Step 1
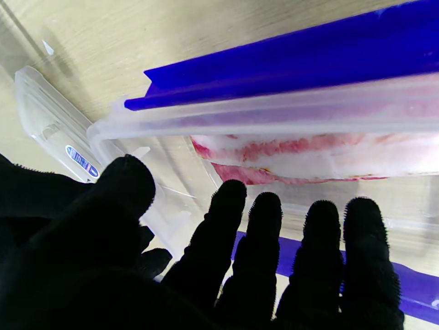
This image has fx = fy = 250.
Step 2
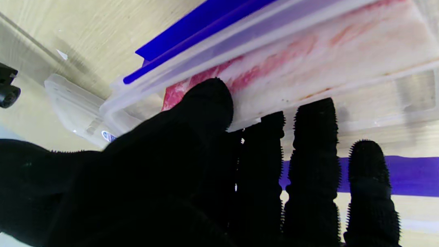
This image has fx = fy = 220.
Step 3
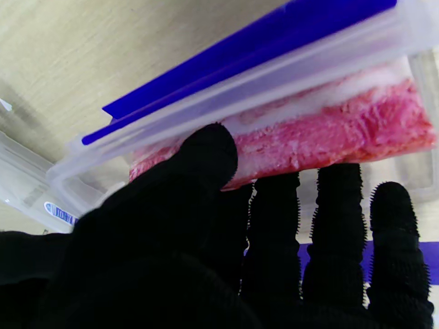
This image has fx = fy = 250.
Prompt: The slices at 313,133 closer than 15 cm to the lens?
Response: yes

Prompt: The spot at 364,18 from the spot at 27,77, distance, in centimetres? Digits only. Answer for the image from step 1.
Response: 28.3

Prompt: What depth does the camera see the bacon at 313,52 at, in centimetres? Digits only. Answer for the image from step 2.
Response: 8.9

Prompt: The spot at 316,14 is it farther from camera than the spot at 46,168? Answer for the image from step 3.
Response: no

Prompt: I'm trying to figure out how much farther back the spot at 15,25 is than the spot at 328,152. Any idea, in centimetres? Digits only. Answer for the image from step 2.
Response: 12.3

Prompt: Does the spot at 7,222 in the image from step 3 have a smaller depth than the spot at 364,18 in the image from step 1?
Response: no

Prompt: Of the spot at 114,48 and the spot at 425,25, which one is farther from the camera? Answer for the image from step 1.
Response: spot at 114,48

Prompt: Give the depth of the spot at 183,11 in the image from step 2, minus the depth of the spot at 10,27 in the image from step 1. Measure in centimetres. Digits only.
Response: -6.9

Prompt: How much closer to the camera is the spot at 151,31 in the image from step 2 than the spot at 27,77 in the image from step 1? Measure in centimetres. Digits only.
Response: 6.9

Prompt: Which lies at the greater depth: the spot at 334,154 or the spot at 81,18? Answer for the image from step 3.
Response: spot at 81,18

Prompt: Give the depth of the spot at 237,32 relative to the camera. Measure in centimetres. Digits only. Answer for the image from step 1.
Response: 12.8

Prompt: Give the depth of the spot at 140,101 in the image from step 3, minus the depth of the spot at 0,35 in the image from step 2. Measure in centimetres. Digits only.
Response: -9.2

